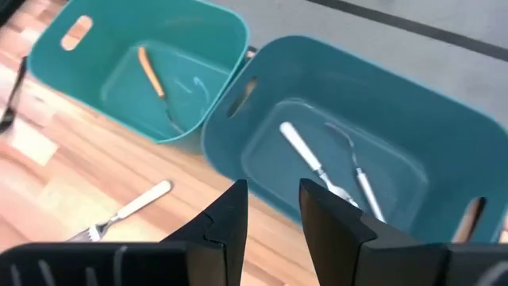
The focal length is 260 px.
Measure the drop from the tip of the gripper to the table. 255 millimeters.
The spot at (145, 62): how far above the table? 17 millimeters.
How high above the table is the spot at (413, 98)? 102 millimeters.
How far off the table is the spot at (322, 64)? 92 millimeters.
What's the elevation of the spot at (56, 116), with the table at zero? 0 millimeters.
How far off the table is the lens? 364 millimeters.
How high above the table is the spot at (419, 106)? 95 millimeters.
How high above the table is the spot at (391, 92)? 96 millimeters.
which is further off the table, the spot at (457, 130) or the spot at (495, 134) The spot at (495, 134).
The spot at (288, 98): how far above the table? 15 millimeters.
